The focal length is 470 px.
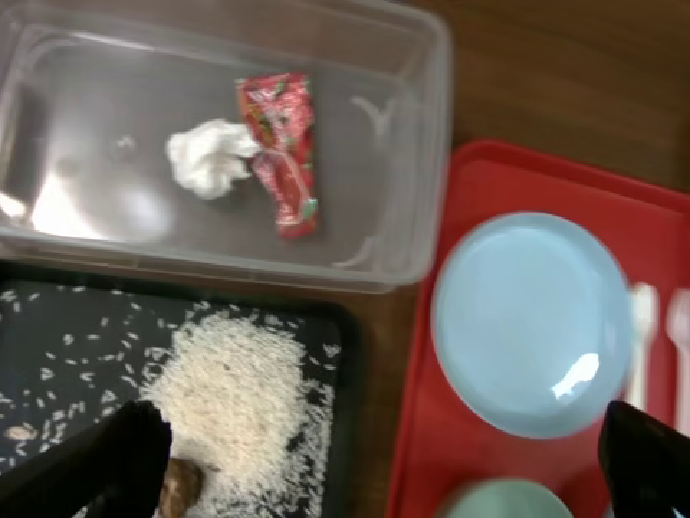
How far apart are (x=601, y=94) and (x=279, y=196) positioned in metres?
0.330

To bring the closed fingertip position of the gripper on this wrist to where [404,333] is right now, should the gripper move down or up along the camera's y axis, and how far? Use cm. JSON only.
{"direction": "down", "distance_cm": 2.6}

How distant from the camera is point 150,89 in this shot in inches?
14.64

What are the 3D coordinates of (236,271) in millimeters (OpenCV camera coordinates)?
(-79, 9, 354)

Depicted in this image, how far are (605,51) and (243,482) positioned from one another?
20.00 inches

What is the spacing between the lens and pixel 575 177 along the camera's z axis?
409 millimetres

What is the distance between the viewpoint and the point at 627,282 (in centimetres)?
40.8

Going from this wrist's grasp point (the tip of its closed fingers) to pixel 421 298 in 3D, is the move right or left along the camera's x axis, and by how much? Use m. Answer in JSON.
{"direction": "right", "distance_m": 0.055}

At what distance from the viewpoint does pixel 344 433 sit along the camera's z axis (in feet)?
1.158

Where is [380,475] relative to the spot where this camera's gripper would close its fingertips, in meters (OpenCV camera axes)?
(0.020, 0.133, 0.263)

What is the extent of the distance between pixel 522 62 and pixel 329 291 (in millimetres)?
283

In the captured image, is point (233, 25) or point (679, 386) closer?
point (233, 25)

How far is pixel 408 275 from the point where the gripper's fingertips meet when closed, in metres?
0.187

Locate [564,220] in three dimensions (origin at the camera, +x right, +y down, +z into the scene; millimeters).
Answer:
(189, -33, 386)

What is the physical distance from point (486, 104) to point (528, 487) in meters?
0.320

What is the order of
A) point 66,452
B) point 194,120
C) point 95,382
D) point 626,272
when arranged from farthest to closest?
point 626,272 → point 194,120 → point 95,382 → point 66,452

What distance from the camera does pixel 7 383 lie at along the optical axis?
33.2 centimetres

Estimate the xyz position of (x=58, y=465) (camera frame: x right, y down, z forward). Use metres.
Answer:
(-0.041, 0.030, 0.070)

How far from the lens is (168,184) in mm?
364

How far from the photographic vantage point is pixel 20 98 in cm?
35.8

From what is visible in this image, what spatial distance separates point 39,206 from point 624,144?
50.3 cm

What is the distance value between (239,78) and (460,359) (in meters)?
0.288

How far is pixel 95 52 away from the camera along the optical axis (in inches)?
14.59

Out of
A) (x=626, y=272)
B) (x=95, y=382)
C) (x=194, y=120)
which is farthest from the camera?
(x=626, y=272)

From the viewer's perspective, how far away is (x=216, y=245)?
36.1 cm

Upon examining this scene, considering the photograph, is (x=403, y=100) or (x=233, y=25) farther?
(x=403, y=100)

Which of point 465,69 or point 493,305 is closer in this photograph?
point 493,305
